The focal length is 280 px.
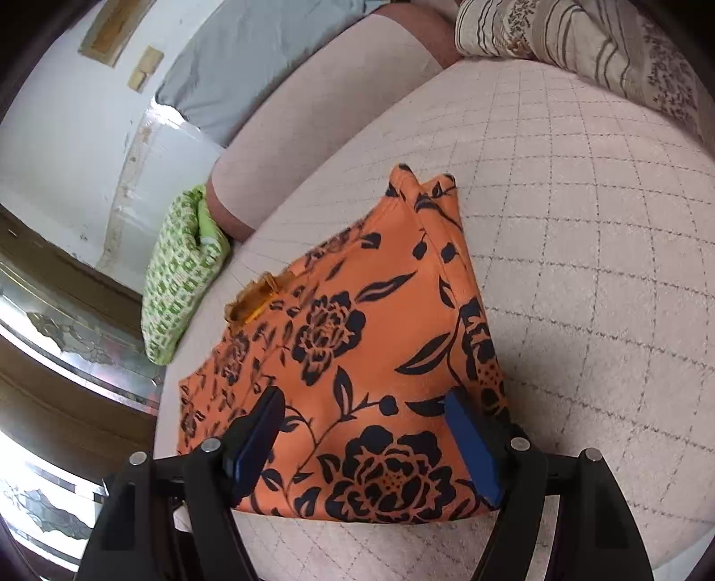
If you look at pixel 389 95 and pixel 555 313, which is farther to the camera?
pixel 389 95

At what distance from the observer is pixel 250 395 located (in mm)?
253

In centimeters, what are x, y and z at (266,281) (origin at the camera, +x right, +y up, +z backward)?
(-12.6, 4.0, -34.6)

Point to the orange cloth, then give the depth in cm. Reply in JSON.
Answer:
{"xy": [370, 357], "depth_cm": 17.3}

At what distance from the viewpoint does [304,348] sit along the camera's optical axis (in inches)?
8.79

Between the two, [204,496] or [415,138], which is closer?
[204,496]

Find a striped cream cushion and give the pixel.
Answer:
(581, 48)

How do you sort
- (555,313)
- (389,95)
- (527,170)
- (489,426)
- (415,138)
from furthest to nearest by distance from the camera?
(389,95) → (415,138) → (527,170) → (555,313) → (489,426)

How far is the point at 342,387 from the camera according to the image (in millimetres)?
176

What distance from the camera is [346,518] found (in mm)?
131

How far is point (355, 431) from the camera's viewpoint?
0.155m

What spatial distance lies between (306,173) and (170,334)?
2.129ft

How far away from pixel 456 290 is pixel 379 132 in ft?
1.355

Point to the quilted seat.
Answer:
(603, 313)

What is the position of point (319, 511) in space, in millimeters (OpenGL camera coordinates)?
(-27, -130, -143)

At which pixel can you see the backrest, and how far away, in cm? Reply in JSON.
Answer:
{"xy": [322, 116], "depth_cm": 48.3}

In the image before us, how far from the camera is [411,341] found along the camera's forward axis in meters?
0.159

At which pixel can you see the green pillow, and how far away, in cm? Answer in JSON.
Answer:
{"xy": [183, 272], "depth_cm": 64.8}

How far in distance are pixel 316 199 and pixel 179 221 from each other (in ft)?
1.747

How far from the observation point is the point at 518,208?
171mm

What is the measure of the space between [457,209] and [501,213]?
0.038 metres

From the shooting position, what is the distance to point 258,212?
660 mm
